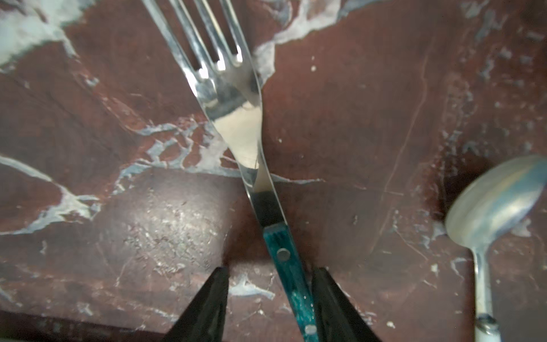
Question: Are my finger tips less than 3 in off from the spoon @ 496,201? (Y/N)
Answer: N

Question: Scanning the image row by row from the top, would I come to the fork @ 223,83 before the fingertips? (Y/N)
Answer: Y

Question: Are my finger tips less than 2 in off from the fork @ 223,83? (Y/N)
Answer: N

